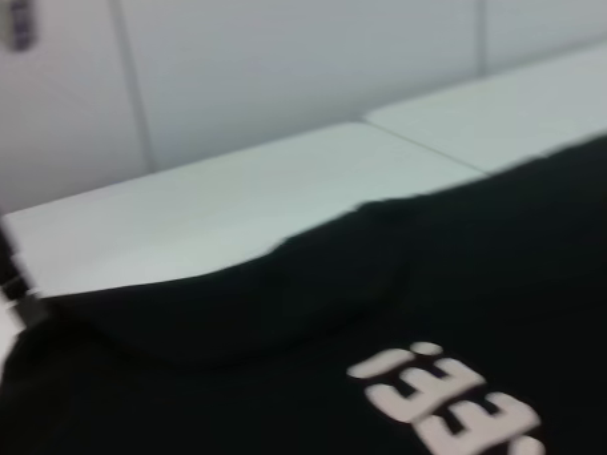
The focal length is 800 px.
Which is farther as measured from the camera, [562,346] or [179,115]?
[179,115]

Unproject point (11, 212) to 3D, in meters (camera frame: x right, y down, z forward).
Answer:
(-0.285, -0.015, 0.814)

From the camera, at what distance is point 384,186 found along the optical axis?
0.682 m

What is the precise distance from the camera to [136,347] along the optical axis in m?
0.494

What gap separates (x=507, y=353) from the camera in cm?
43.0

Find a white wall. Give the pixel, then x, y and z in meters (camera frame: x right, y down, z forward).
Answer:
[321, 24], at (0.019, -0.218, 0.865)

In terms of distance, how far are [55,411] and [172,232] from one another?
23.1 centimetres

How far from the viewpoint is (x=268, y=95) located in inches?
34.41

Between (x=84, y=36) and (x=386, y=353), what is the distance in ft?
1.616

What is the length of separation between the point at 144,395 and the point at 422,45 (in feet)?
1.977

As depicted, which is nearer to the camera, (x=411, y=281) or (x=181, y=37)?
(x=411, y=281)

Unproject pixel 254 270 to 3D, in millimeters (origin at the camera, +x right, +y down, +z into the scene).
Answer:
(-33, 30, 559)

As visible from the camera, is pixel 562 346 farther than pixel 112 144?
No

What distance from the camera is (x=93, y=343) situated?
0.506 metres

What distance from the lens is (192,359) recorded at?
473 mm

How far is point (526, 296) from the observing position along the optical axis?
480 mm

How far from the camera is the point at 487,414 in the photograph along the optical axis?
386 mm

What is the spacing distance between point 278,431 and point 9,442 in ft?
0.462
